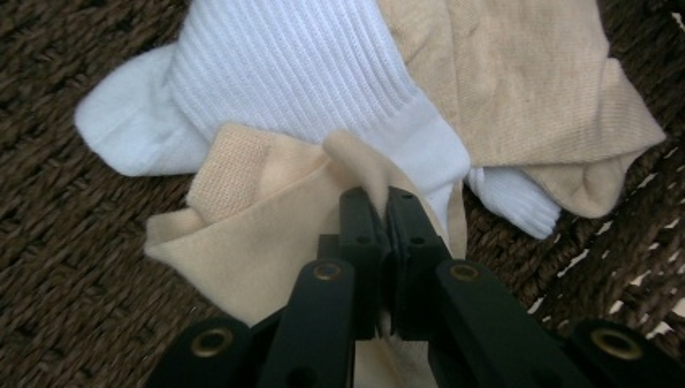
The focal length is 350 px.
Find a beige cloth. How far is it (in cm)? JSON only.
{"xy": [519, 76], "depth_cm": 13.6}
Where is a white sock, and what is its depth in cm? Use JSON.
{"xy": [512, 196], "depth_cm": 14.5}
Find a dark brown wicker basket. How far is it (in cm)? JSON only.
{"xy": [99, 306], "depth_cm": 12.3}
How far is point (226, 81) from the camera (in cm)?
10.8
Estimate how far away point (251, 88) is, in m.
0.110
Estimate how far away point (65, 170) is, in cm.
12.1
